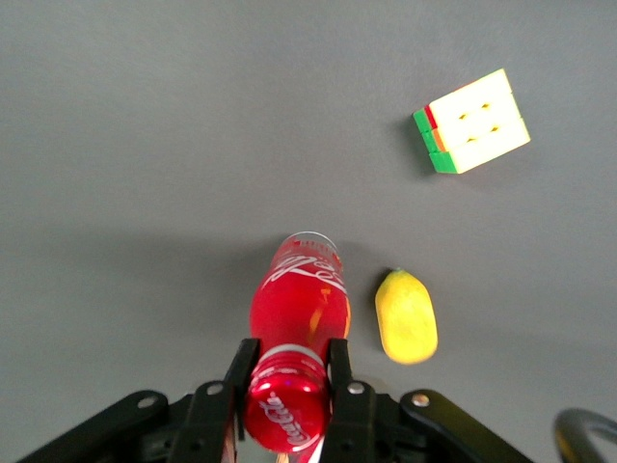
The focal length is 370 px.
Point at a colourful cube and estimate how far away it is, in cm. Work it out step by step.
Location: (471, 120)
Opposite edges: (456, 91), (488, 161)
Size in the image = √((488 − 456)² + (161 − 91)²) = 77 px
Actual size ≈ 5.6 cm
Depth = focal length × actual size ÷ size in the image = 370 × 5.6 ÷ 77 = 26.9 cm
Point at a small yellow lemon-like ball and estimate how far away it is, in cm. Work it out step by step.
Location: (406, 315)
Opposite edges: (398, 269), (414, 363)
Size in the image = √((414 − 398)² + (363 − 269)²) = 95 px
Actual size ≈ 8.1 cm
Depth = focal length × actual size ÷ size in the image = 370 × 8.1 ÷ 95 = 31.5 cm
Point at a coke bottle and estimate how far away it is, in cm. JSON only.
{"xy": [301, 307], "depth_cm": 16.4}
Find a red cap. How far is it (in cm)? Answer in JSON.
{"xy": [284, 412], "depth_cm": 11.2}
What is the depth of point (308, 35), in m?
0.311
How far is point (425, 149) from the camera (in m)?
0.327
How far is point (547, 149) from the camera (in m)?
0.324
